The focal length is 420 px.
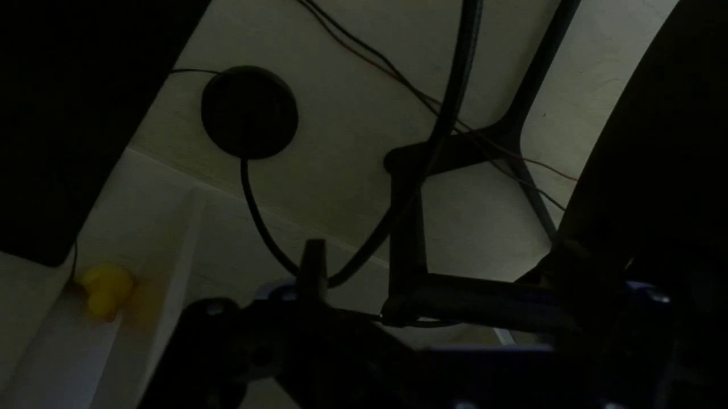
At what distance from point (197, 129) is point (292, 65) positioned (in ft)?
0.493

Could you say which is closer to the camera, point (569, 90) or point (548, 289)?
point (548, 289)

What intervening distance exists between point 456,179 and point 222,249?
0.376 meters

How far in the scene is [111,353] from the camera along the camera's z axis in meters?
0.565

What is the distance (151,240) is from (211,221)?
0.094 meters

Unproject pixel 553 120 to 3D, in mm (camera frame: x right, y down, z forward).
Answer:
(277, -127, 612)

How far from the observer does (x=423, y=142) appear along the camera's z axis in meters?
0.600

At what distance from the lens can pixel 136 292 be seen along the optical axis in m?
0.619

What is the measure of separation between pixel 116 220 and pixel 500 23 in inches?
22.86

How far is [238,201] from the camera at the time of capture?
0.600 m

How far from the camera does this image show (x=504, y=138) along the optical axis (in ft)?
1.961

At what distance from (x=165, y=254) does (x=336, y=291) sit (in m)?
0.286

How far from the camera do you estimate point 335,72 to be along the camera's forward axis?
52.9 centimetres

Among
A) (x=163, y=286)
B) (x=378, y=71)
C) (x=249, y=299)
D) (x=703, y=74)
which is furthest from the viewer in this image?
(x=249, y=299)

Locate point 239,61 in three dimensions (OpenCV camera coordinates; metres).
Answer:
(-0.150, -0.176, 0.504)

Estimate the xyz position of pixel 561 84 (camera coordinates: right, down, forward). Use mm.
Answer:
(275, -170, 584)

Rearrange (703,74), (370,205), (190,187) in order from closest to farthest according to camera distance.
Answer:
1. (703,74)
2. (190,187)
3. (370,205)

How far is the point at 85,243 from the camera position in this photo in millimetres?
599

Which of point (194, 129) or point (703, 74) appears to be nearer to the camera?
point (703, 74)

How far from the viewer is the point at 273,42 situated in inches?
19.64

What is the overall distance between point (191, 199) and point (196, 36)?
21.6cm

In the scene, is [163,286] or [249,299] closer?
[163,286]

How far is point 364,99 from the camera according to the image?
1.812ft
